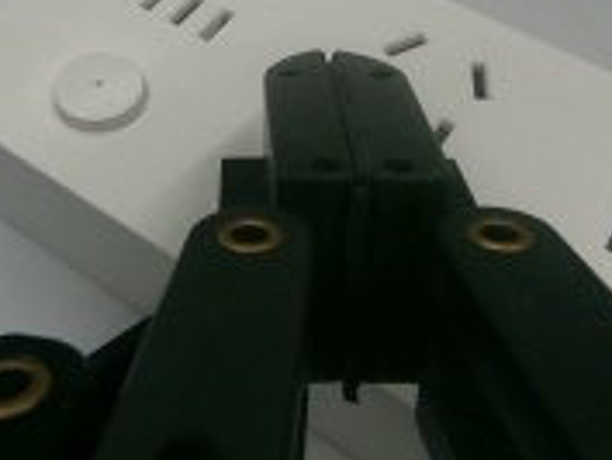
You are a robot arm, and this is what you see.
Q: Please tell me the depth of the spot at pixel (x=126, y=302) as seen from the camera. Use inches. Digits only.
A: 5.1
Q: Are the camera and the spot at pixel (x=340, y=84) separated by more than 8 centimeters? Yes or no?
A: Yes.
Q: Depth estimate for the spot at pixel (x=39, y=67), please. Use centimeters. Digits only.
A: 11.8
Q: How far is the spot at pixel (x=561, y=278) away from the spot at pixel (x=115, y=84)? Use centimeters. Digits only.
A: 7.5
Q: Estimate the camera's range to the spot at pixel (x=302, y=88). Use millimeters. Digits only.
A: 98
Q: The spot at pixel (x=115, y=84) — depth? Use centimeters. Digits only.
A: 11.5
